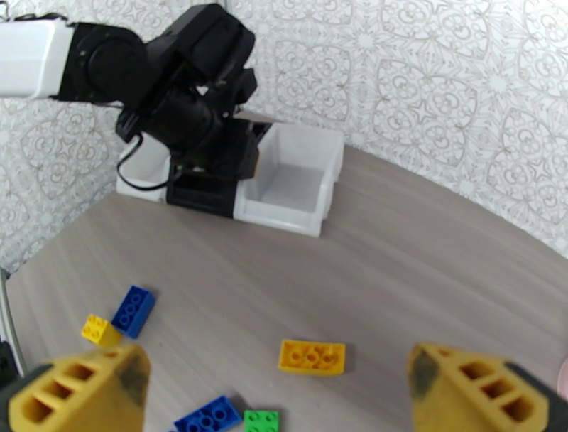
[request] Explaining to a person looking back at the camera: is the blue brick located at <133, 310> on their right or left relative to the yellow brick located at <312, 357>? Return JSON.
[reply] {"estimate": "right"}
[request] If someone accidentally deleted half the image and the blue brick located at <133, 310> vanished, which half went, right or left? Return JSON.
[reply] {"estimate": "left"}
